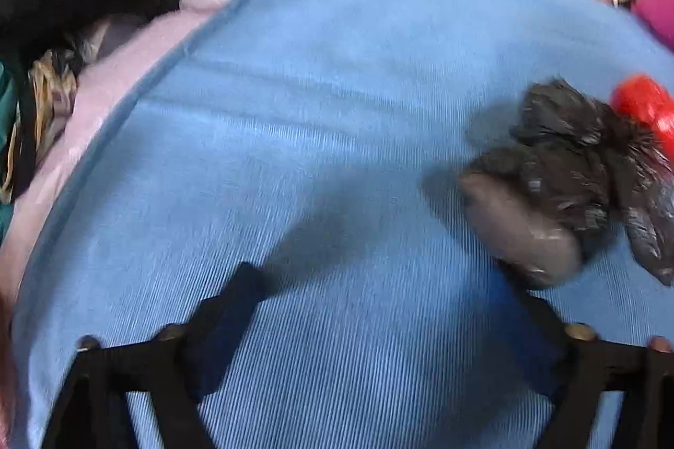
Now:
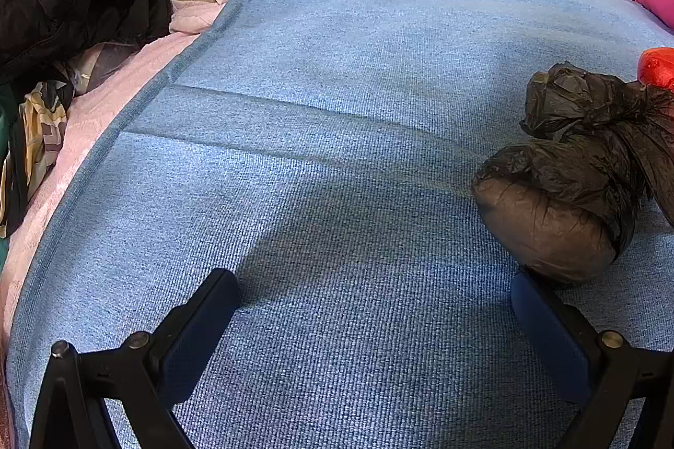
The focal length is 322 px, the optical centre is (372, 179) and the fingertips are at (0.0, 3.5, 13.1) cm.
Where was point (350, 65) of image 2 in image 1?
[363, 51]
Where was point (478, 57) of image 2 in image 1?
[479, 53]
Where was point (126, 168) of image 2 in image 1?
[147, 135]
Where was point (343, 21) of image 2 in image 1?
[355, 10]
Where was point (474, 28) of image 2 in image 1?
[475, 27]
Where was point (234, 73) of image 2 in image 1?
[253, 51]
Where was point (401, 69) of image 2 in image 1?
[409, 60]
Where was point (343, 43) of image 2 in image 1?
[356, 30]
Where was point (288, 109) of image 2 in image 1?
[308, 87]
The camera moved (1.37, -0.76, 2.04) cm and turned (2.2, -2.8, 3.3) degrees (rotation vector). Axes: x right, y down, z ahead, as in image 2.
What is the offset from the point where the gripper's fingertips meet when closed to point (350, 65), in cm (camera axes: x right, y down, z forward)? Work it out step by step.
Same point in image 1: (363, 51)
Lens distortion: small
With the camera's turn undone = (363, 51) rotated by (-2.2, 2.8, -3.3) degrees = (372, 65)
Disparity in x = 372 - 350 = 22 px
Pixels from centre = 372 - 372 = 0 px
Depth = (focal length * move right - pixels from centre * move ahead) / disparity = (322 * 1.37 - 0 * 2.04) / 22 = (441.14 - 0) / 22 = 441.14 / 22 = 20.1 cm
Right of the camera ~ -1.5 cm
Down from the camera ~ -7.5 cm
Offset = (right, down, depth) - fingertips = (-1.5, -7.5, 20.1) - (0.0, 3.5, 13.1) = (-1.5, -11.0, 7.0) cm
Would the fingertips close on that exact spot? no
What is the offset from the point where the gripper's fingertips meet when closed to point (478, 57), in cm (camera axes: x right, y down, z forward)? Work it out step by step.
Same point in image 1: (479, 53)
Lens distortion: noticeable, but triangulation still works here
With the camera's turn undone = (479, 53) rotated by (-2.2, 2.8, -3.3) degrees = (488, 59)
Disparity in x = 488 - 478 = 10 px
Pixels from centre = 488 - 372 = 116 px
Depth = (focal length * move right - pixels from centre * move ahead) / disparity = (322 * 1.37 - 116 * 2.04) / 10 = (441.14 - 236.64) / 10 = 204.5 / 10 = 20.4 cm
Right of the camera ~ 7.4 cm
Down from the camera ~ -8.6 cm
Offset = (right, down, depth) - fingertips = (7.4, -8.6, 20.4) - (0.0, 3.5, 13.1) = (7.4, -12.1, 7.3) cm
Would the fingertips close on that exact spot? no
